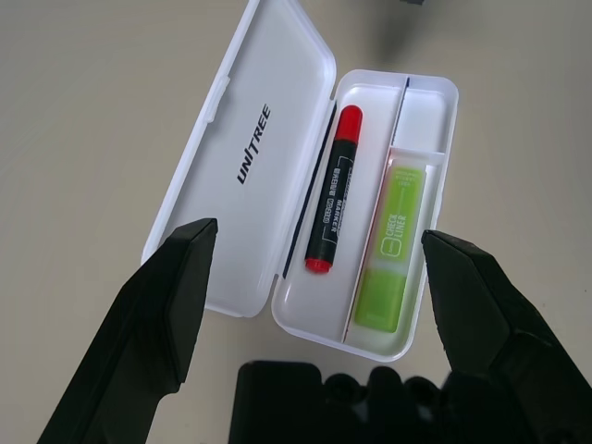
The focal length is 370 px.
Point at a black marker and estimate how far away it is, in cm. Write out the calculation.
Location: (321, 249)
Edges: (323, 186), (347, 192)
Size in the image = √((347 - 323)² + (192 - 186)²) = 25 px
True size ≈ 1.7 cm
Depth = focal length × true size / size in the image = 370 × 1.7 / 25 = 25.2 cm
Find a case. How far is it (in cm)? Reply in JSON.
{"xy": [252, 166], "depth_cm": 22.4}
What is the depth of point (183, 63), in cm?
33.8
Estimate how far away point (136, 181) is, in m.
0.300
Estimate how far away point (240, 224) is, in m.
0.219
